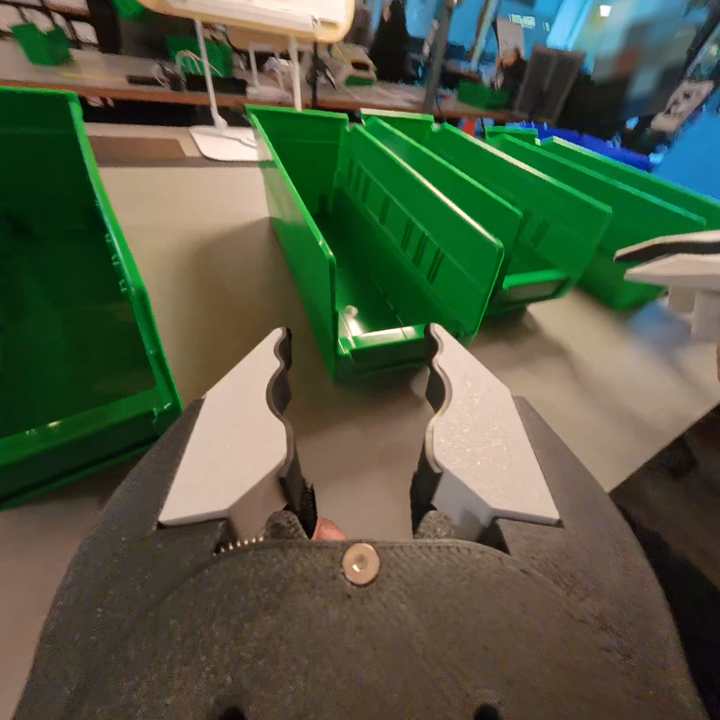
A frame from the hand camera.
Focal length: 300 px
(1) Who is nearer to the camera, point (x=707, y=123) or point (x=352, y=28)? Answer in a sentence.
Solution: That's point (x=707, y=123).
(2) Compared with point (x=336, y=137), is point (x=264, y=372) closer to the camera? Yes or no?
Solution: yes
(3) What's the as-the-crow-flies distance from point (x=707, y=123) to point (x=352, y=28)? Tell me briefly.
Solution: Roughly 371.0 centimetres.
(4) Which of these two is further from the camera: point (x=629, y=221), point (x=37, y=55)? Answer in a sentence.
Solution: That would be point (x=37, y=55).
